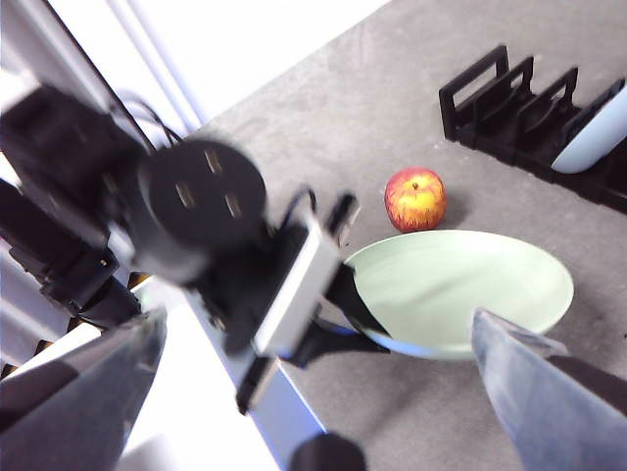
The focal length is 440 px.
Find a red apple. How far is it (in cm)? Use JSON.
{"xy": [414, 197], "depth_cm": 48.8}
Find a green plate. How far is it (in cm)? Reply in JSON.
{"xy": [461, 279], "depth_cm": 38.0}
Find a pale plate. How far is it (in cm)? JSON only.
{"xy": [593, 132], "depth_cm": 39.0}
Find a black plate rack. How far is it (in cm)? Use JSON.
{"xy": [500, 98], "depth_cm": 58.6}
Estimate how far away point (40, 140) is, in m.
0.226
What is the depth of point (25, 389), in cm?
8.3
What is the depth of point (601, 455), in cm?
8.3
